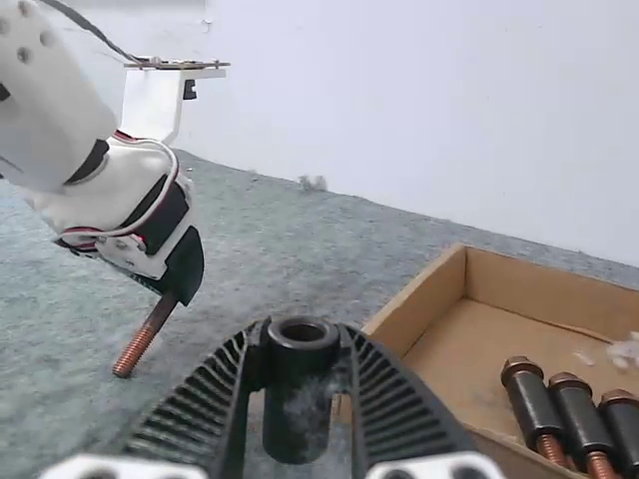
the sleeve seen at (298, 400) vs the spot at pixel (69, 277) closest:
sleeve seen at (298, 400)
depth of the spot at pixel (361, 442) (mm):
82
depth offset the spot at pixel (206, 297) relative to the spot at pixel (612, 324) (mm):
54
